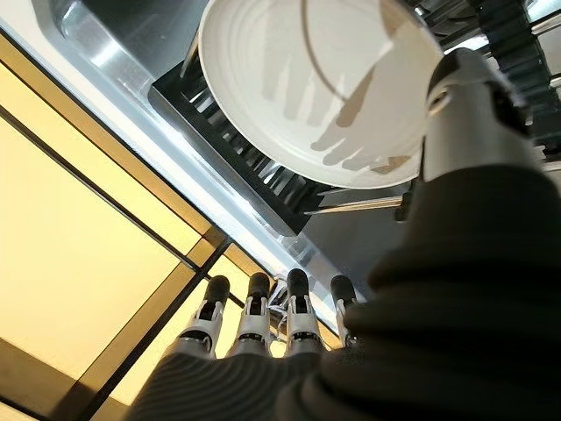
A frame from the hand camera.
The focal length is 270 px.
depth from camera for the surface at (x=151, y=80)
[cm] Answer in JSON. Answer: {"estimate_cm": 23.4}
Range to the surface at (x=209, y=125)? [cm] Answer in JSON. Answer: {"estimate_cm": 25.1}
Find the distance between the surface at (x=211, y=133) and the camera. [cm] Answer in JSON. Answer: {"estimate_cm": 25.2}
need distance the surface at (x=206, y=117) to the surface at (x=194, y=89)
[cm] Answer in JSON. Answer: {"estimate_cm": 2.6}
